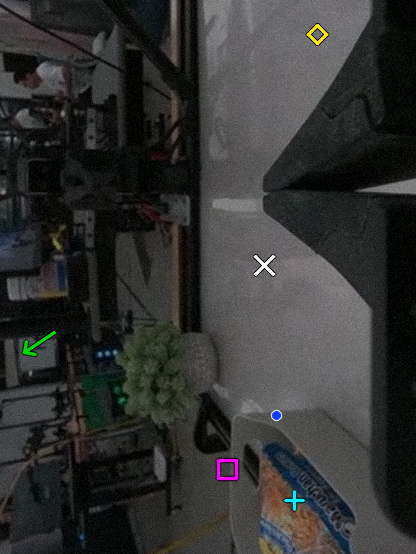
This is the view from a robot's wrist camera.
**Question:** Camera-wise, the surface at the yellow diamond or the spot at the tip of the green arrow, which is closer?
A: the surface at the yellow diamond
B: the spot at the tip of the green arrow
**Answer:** A

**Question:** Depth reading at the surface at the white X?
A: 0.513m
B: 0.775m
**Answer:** A

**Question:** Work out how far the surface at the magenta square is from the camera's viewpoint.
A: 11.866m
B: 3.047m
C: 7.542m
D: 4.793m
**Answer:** B

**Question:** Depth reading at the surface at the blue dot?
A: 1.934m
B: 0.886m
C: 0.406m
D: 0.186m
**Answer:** C

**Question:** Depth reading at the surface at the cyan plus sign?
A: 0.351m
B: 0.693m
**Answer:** A

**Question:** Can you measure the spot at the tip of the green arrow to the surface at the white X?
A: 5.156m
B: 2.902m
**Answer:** A

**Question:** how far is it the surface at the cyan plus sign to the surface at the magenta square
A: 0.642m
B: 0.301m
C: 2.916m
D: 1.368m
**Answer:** C

